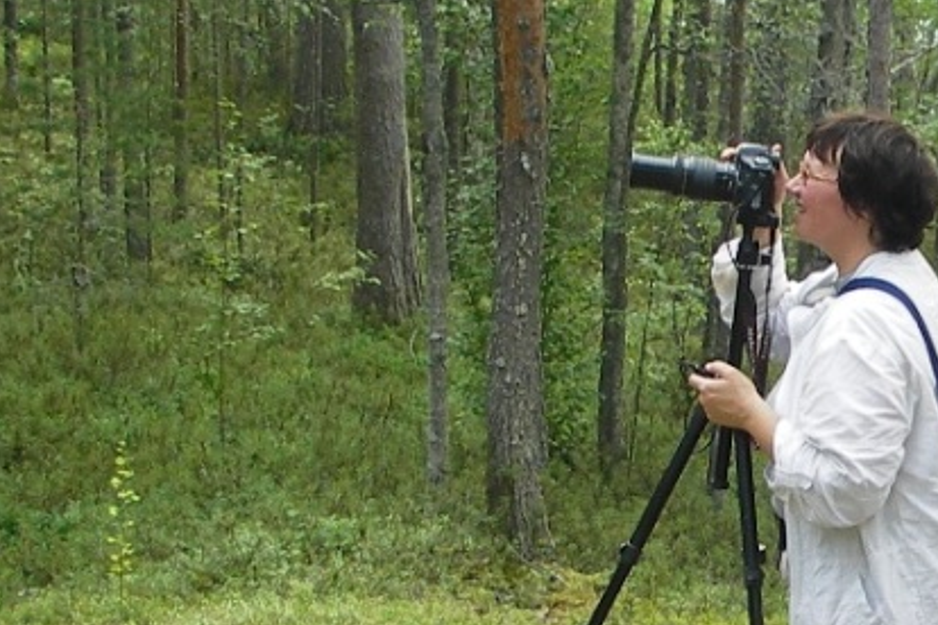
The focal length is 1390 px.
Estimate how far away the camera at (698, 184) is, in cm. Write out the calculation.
Endpoints: (629, 185), (774, 185)
True size: about 36.6 cm
Size in pixels = 774 - 629 = 145 px
Distance from the camera = focal length * true size / size in pixels = 1390 * 36.6 / 145 = 350.9 cm
